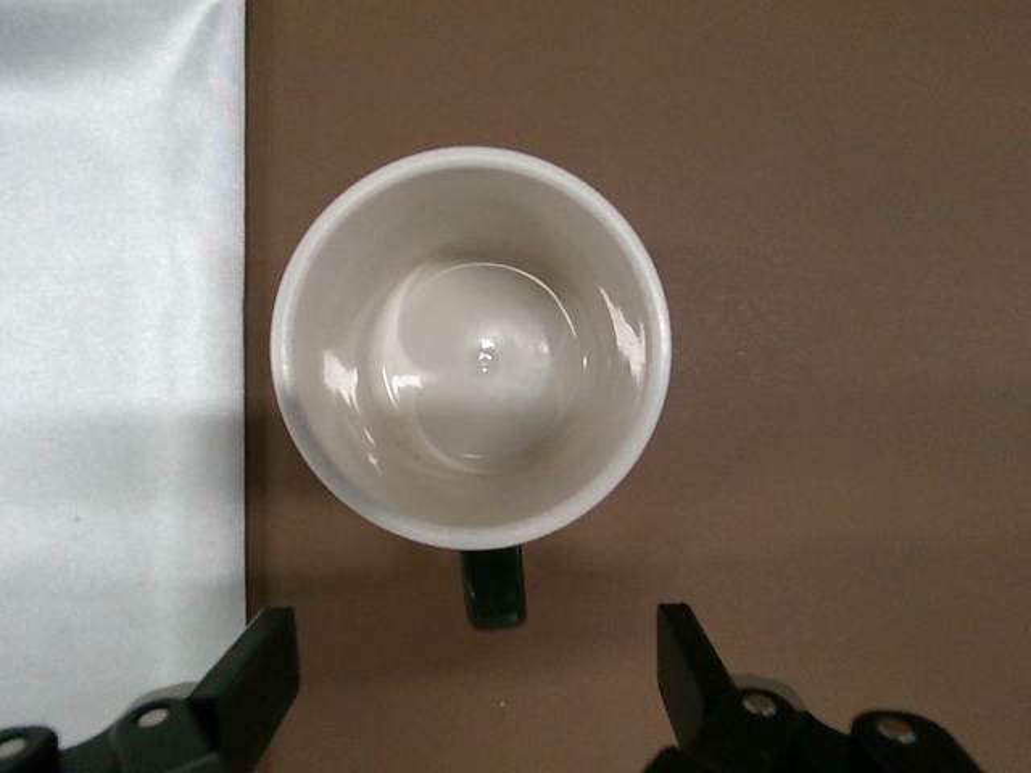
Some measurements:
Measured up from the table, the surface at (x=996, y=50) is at 0.0 centimetres.
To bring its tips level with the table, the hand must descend 7.2 centimetres.
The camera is 23.5 centimetres above the table.
